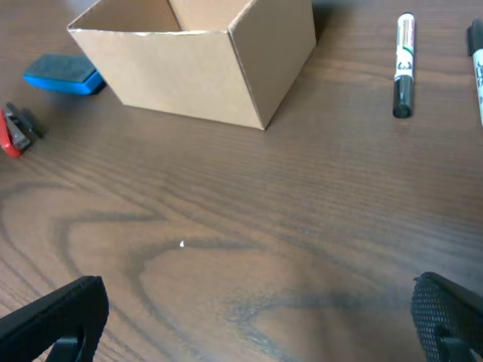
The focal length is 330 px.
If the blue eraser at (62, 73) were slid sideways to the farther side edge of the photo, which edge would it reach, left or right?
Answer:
Right.
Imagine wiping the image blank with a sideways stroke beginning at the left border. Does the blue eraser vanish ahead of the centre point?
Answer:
Yes.
